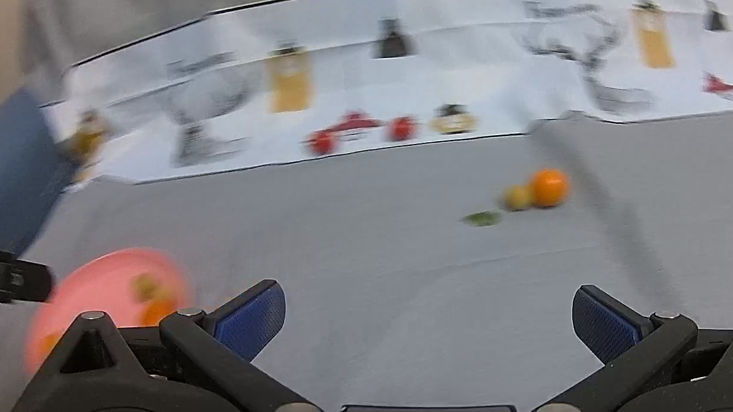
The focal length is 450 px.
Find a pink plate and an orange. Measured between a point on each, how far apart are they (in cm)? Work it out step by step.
Pink plate: at (105, 281), depth ≈ 37.7 cm
Orange: at (550, 184), depth ≈ 43.7 cm
Offset across the image ≈ 48.2 cm
Depth offset = 43.7 − 37.7 = 6.0 cm
Distance = √(offset across the image² + depth offset²) = √(48.2² + 6.0²) = 48.6 cm
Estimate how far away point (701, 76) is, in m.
0.656
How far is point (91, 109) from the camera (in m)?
0.575
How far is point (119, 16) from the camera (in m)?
0.567
